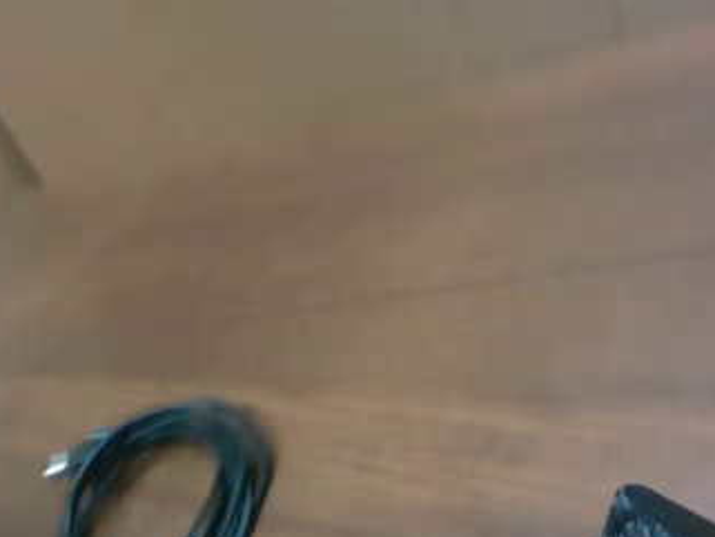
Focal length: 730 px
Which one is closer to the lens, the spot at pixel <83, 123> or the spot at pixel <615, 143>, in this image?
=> The spot at pixel <615, 143>.
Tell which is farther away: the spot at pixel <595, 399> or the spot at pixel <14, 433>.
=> The spot at pixel <14, 433>.
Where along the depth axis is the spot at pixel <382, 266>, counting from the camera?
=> 46.7 centimetres.
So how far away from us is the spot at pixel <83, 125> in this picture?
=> 91.7 centimetres.
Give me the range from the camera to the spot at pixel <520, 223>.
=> 44.5 centimetres.
